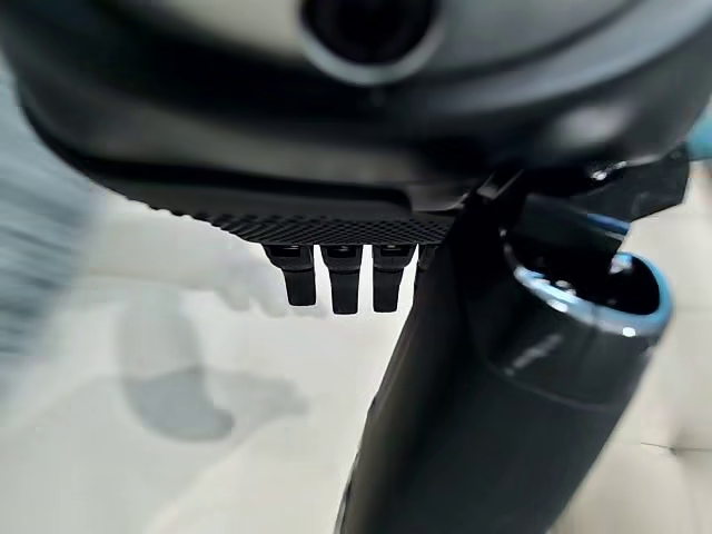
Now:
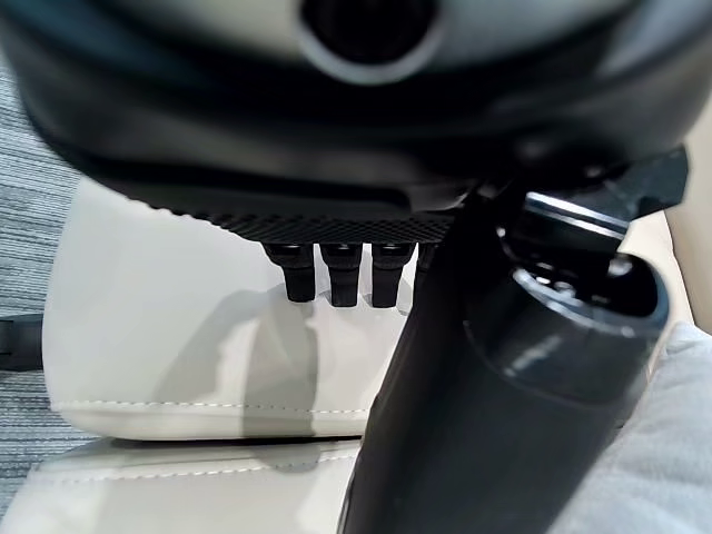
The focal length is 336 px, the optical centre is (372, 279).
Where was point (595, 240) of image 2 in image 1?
on the gripper
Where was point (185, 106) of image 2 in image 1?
on the gripper
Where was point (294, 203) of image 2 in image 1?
on the gripper
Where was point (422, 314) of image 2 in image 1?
on the gripper
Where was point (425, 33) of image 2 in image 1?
on the gripper
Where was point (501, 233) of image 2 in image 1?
on the gripper
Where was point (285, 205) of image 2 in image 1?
on the gripper
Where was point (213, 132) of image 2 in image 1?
on the gripper
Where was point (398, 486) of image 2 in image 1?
on the gripper
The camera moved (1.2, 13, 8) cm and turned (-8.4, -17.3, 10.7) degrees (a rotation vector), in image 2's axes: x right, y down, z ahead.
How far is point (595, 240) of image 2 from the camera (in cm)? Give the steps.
In image 1: it moves with the camera, so can't triangulate
Depth by eye ≈ 5.0 cm
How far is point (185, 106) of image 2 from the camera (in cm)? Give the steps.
In image 1: it moves with the camera, so can't triangulate
Depth by eye ≈ 4.7 cm
